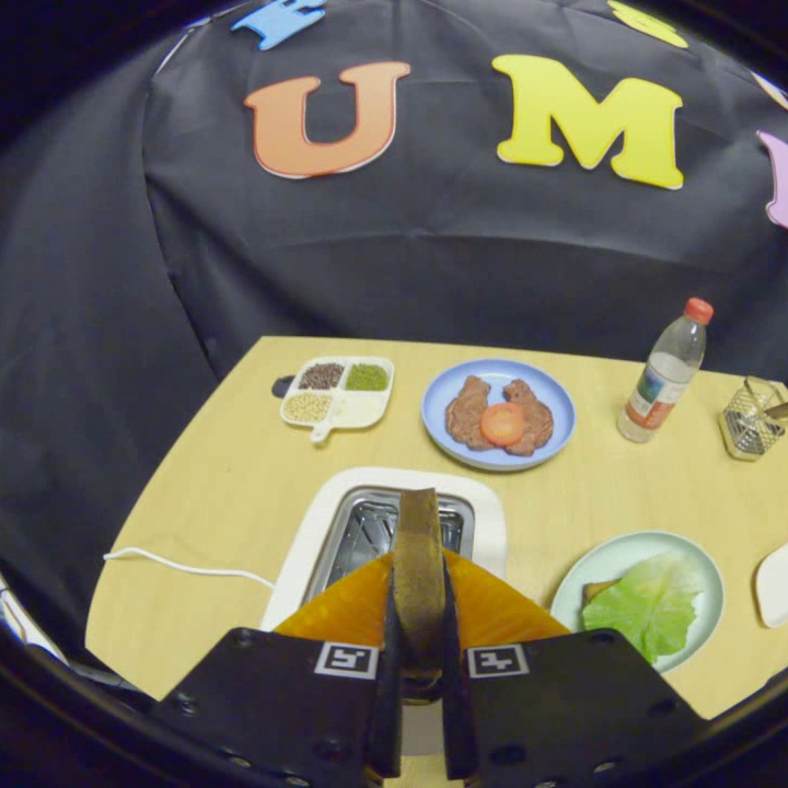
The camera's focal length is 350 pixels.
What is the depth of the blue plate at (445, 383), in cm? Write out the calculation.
True size ≈ 20.9 cm
Edges: (423, 415), (576, 415)
Apparent size = 576 - 423 = 153 px
Distance = focal length · true size / apparent size = 350 · 20.9 / 153 = 47.8 cm
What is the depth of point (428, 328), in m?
0.714
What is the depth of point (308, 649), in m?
0.059
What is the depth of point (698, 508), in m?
0.336
